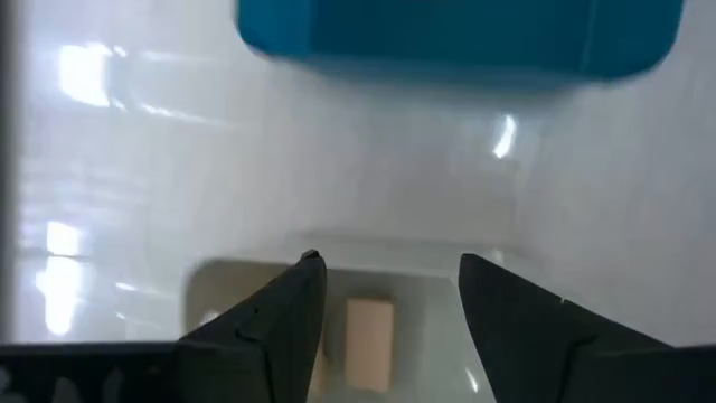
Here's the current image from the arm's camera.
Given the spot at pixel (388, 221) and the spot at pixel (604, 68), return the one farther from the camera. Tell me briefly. It's the spot at pixel (388, 221).
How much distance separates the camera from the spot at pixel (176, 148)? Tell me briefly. 26.0 cm from the camera.
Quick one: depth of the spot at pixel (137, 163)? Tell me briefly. Around 26.7 cm.
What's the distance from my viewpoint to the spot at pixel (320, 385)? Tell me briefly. The depth is 23.6 cm.
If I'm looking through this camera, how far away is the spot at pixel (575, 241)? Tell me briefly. Close to 21.9 cm.
